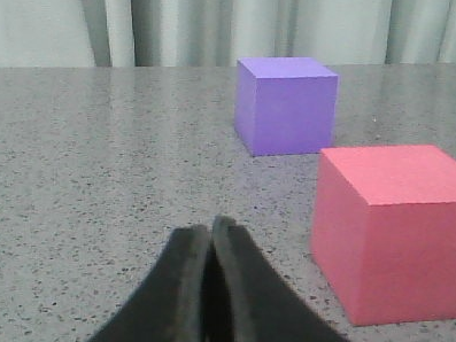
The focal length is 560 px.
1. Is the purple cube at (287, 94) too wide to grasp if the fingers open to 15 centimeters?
no
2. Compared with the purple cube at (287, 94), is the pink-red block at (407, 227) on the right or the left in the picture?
right
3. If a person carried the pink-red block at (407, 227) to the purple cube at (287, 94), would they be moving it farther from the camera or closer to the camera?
farther
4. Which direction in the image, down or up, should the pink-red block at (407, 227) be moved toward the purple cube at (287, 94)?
up
